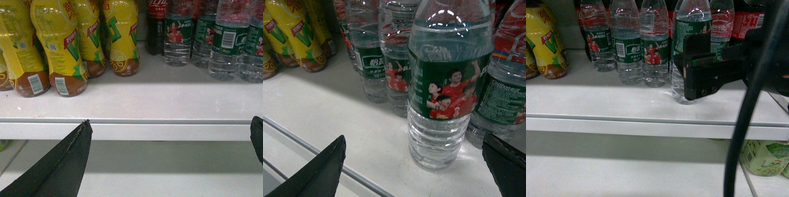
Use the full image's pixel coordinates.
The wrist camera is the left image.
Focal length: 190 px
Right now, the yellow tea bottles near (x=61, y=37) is 0.272 m from the gripper tips.
